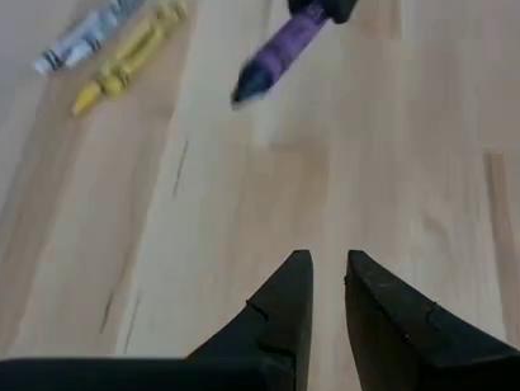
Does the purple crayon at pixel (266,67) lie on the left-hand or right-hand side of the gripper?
left
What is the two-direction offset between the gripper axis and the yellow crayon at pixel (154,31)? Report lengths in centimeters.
left 9.8, up 6.7
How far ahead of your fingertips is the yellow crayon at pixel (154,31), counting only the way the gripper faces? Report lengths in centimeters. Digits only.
17.5
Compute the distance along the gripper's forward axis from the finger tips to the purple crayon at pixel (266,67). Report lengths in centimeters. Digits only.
1.0
